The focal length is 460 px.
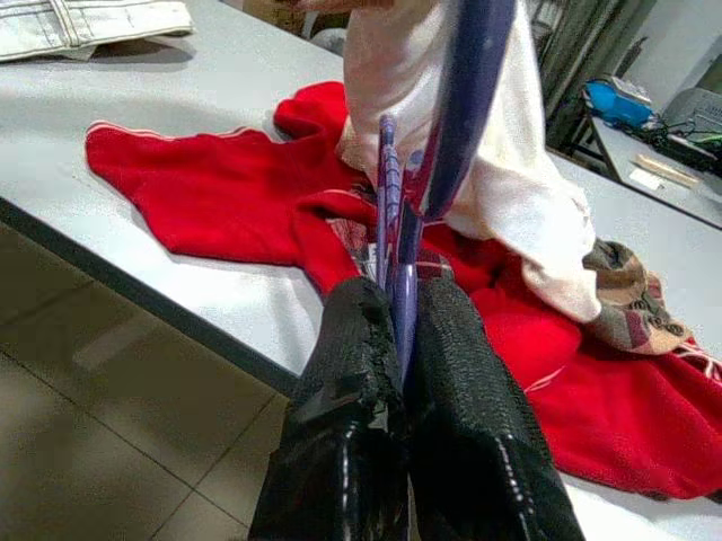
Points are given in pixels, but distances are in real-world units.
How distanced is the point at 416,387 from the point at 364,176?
32.0 centimetres

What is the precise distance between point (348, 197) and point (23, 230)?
0.588 feet

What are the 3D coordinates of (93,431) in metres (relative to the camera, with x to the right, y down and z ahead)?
(-0.501, 0.312, 0.861)

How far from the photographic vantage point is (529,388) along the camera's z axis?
0.784ft

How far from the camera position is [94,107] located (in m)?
0.35

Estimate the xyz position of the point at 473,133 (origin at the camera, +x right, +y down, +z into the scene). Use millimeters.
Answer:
(13, -15, 51)

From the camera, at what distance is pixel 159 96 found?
0.41 metres

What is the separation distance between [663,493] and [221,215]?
27.2cm

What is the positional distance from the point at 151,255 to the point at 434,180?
8.59 inches

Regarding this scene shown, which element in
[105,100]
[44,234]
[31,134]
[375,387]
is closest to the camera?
[375,387]

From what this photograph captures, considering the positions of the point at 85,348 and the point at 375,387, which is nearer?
the point at 375,387

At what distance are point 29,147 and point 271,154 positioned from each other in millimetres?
158

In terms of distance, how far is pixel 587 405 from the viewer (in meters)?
0.25

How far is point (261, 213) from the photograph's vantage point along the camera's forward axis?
29.2cm

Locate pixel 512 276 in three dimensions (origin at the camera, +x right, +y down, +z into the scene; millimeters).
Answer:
(99, 7, 297)

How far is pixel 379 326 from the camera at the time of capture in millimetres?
70

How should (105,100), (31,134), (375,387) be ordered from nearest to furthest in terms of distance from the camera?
(375,387) < (31,134) < (105,100)

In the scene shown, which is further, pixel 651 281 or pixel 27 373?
pixel 27 373

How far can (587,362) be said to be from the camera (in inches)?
11.16

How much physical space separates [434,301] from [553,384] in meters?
0.20

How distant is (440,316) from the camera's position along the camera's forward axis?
0.244 feet

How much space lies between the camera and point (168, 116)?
1.239ft

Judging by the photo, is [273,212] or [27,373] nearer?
[273,212]
